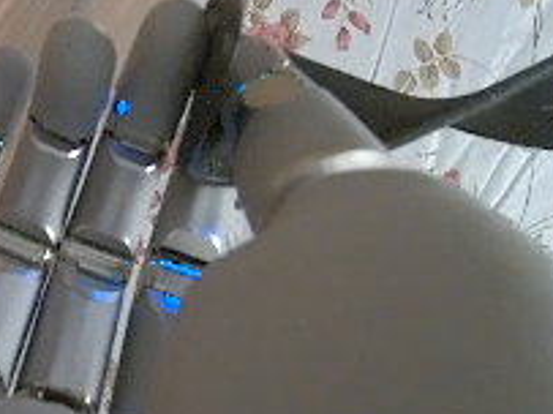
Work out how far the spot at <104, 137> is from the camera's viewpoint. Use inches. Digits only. 5.0
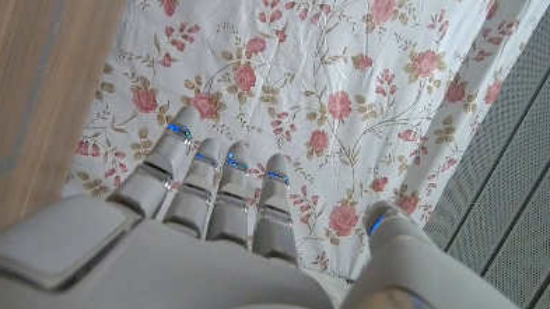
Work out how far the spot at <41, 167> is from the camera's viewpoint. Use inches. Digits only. 17.6
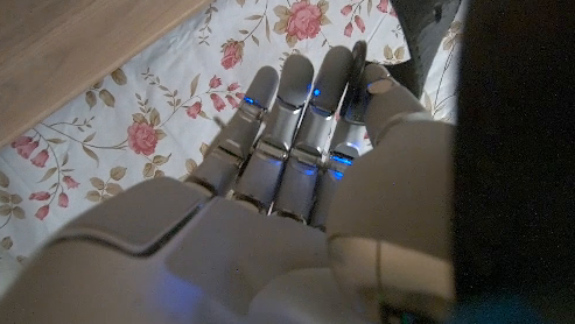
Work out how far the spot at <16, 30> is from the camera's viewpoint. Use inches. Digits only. 10.0
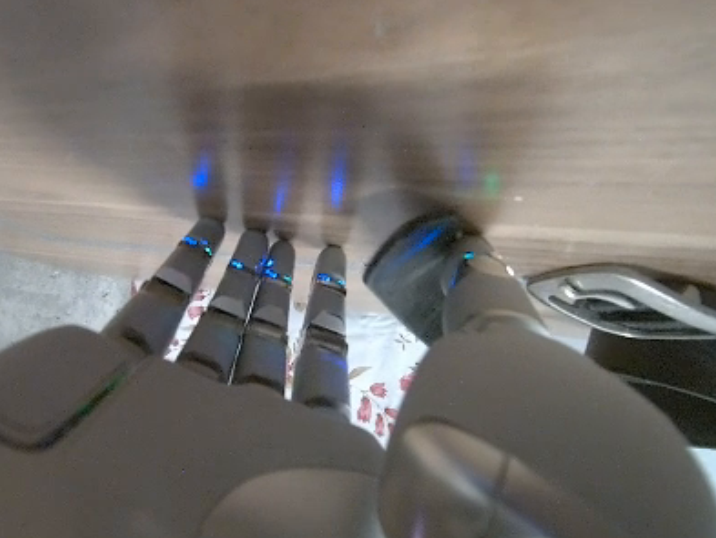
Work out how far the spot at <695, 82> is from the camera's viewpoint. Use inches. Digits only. 3.0
